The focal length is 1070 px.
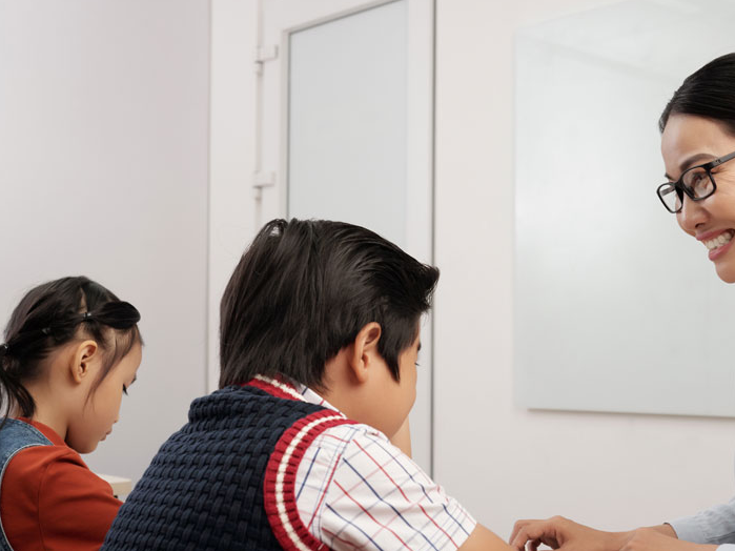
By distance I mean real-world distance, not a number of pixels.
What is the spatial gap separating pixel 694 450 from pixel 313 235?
2.04 metres

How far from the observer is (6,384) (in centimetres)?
171

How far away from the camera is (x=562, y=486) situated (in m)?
3.27

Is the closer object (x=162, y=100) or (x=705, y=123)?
(x=705, y=123)

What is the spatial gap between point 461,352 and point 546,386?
42 cm

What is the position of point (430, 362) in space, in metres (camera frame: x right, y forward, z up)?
(0.22, 3.78, -0.31)

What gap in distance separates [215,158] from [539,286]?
1929mm

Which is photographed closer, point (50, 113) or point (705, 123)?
point (705, 123)

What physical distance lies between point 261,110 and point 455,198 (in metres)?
1.22

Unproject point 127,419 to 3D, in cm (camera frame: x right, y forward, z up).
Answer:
(-98, 442, -59)

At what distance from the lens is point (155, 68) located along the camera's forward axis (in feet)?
15.3

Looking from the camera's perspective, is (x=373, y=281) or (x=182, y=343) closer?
(x=373, y=281)

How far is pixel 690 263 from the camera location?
2938mm

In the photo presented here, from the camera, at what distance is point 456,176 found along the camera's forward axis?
3702mm

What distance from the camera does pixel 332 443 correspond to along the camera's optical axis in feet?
3.34

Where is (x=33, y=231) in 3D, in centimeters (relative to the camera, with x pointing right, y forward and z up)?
(-131, 426, 17)

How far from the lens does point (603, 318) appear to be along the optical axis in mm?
3164

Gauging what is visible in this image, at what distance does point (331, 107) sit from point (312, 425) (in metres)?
3.36

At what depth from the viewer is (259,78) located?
4.57 meters

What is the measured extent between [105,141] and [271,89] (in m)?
0.72

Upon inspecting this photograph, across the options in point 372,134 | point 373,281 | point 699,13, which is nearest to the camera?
point 373,281

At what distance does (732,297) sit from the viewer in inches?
111

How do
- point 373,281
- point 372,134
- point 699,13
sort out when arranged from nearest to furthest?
1. point 373,281
2. point 699,13
3. point 372,134
